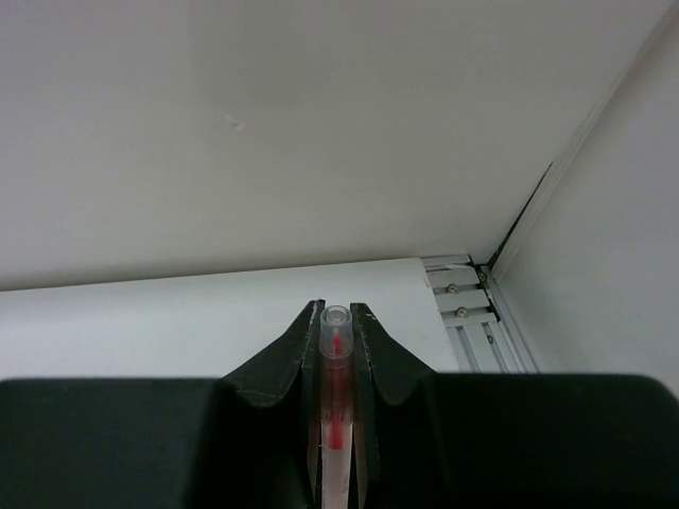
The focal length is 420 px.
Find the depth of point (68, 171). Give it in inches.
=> approximately 11.6 inches
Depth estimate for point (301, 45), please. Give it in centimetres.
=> approximately 25.3 centimetres
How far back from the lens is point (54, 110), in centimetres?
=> approximately 25.6 centimetres
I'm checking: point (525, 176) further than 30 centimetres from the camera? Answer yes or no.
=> yes
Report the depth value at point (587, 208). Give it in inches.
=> approximately 14.4 inches
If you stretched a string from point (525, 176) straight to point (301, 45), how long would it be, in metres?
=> approximately 0.255 metres
